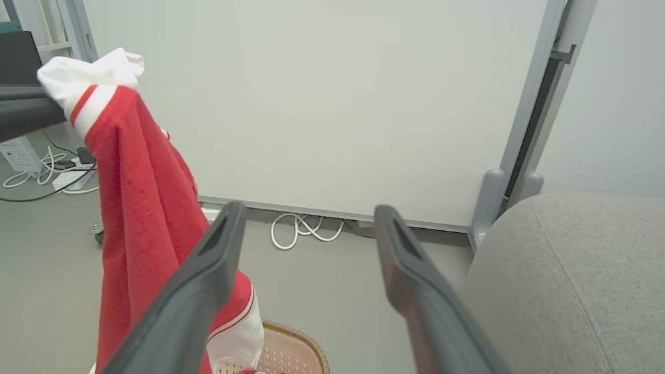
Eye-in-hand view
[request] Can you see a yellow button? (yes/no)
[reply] No.
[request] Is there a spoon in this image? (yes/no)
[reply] No.
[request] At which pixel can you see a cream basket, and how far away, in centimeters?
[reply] <309, 352>, 44.6 cm
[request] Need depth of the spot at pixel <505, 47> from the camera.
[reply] 62.1 cm.
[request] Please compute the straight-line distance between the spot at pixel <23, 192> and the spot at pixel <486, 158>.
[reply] 144.6 cm.
